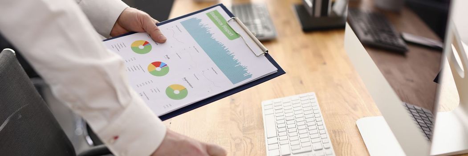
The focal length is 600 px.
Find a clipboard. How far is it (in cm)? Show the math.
Pixel: (233, 89)
Edges: (103, 40), (267, 53)
Size in the image = √((267 − 103)² + (53 − 40)²) = 165 px
Real size ≈ 35.9 cm
Depth = focal length × real size ÷ size in the image = 600 × 35.9 ÷ 165 = 130.5 cm
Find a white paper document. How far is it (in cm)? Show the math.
Pixel: (189, 61)
Edges: (126, 69), (259, 49)
Size in the image = √((259 − 126)² + (69 − 49)²) = 134 px
Real size ≈ 30.9 cm
Depth = focal length × real size ÷ size in the image = 600 × 30.9 ÷ 134 = 138.4 cm
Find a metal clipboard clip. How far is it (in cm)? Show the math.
Pixel: (250, 35)
Edges: (230, 18), (265, 54)
Size in the image = √((265 − 230)² + (54 − 18)²) = 50 px
Real size ≈ 11.5 cm
Depth = focal length × real size ÷ size in the image = 600 × 11.5 ÷ 50 = 138.0 cm
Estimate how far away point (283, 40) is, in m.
1.882
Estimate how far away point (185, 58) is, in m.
1.398
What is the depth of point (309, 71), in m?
1.679
